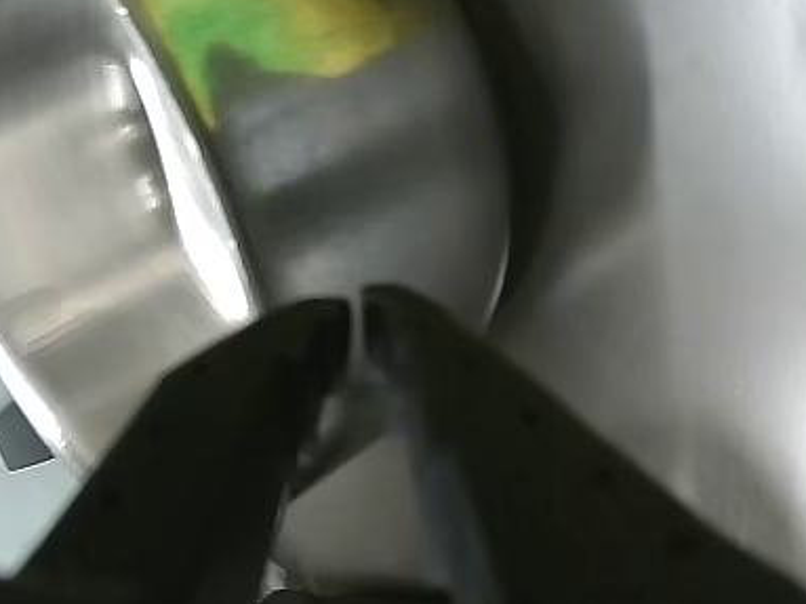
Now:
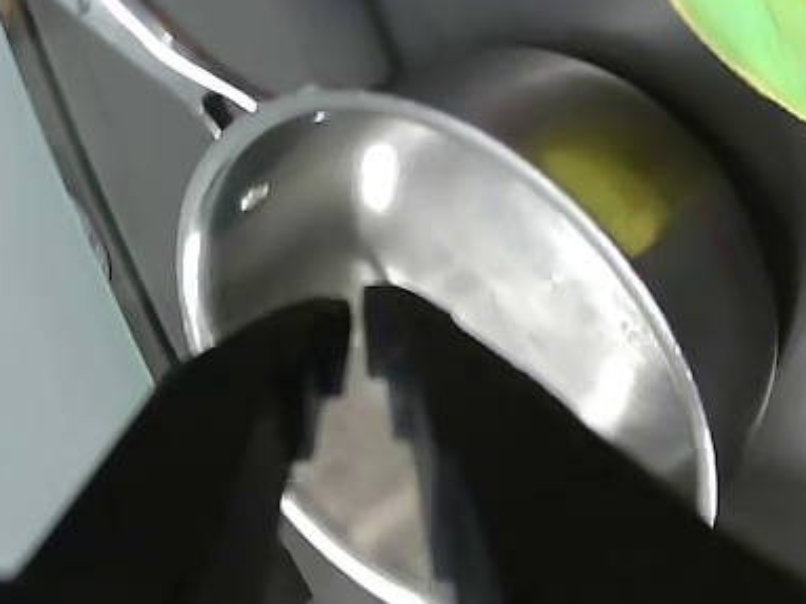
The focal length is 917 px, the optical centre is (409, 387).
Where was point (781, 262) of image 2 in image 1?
[540, 143]
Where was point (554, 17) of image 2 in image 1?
out of view
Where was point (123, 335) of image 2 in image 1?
out of view
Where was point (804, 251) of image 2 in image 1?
[569, 134]
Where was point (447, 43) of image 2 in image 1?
out of view
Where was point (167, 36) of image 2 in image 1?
out of view
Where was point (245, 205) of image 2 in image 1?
out of view
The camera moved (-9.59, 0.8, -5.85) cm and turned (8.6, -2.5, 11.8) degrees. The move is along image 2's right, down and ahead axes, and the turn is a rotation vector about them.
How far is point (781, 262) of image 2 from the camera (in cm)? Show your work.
In image 1: (540, 143)
Lens distortion: too large to triangulate
Estimated depth: about 29.4 cm
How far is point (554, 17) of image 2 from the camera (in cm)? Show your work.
In image 1: out of view, so can't triangulate
Estimated depth: about 29.4 cm
